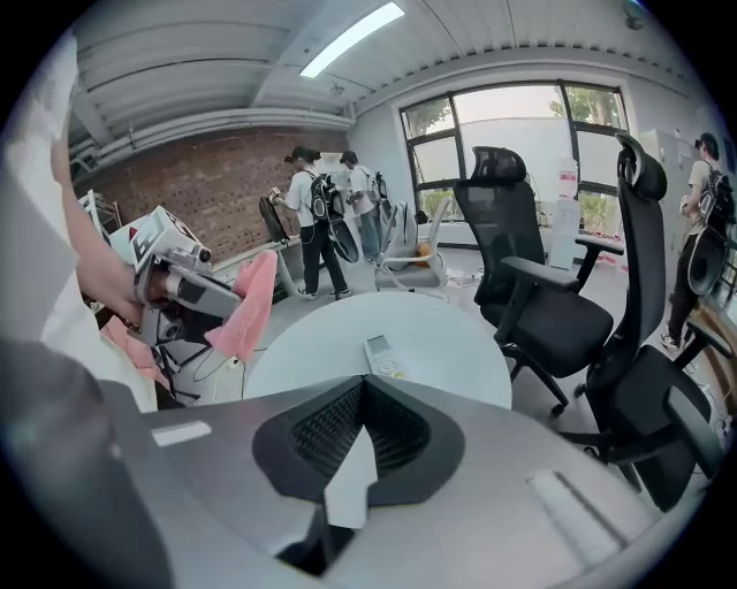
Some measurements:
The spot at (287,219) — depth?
2.350 m
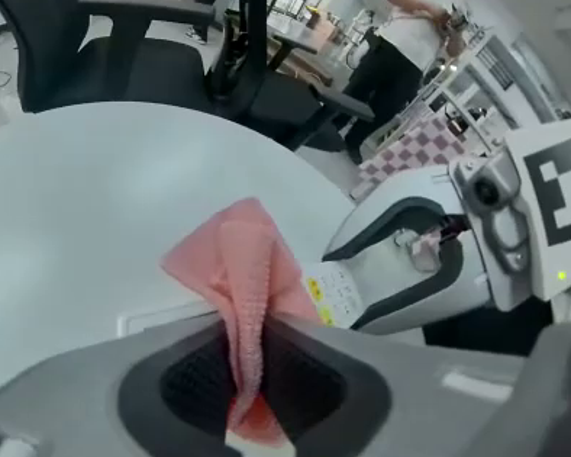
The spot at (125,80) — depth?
0.312 m
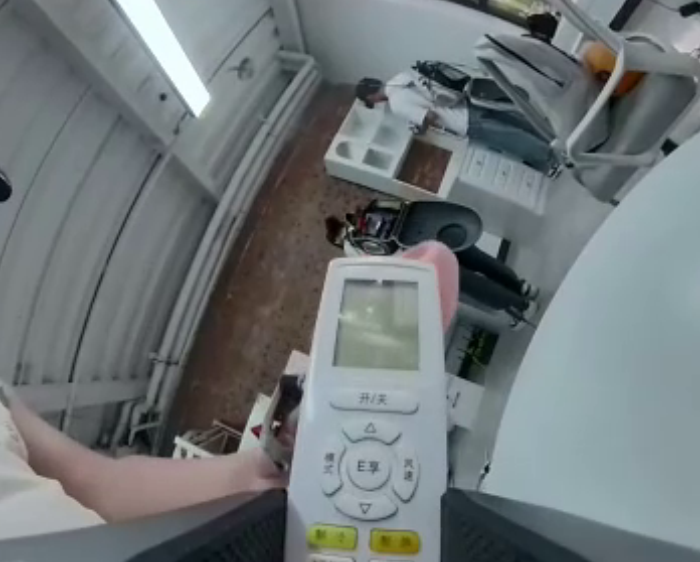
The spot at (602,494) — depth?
0.148 m
